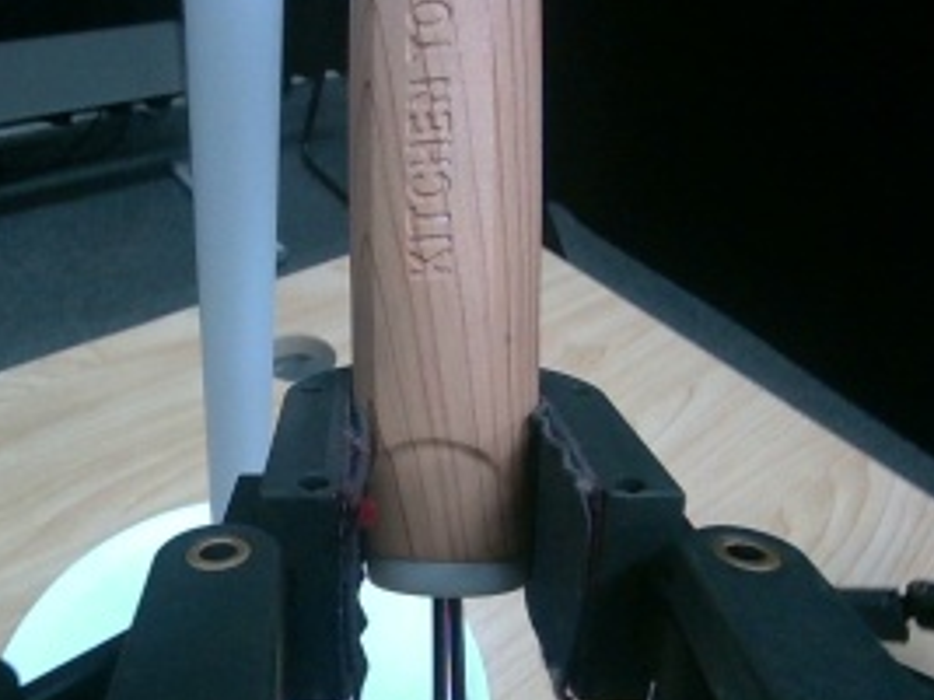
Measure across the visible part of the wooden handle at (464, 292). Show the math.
Physical size: about 2.3 cm
Endpoints: (355, 292), (536, 292)
Size in pixels = 536 - 355 = 181 px
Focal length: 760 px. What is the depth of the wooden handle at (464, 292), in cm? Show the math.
Depth = focal length * physical size / size in pixels = 760 * 2.3 / 181 = 9.7 cm
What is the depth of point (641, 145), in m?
1.516
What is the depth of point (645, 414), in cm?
48.6
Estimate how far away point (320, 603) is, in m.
0.078
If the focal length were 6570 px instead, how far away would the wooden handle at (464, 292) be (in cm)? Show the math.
Depth = focal length * physical size / size in pixels = 6570 * 2.3 / 181 = 83.5 cm
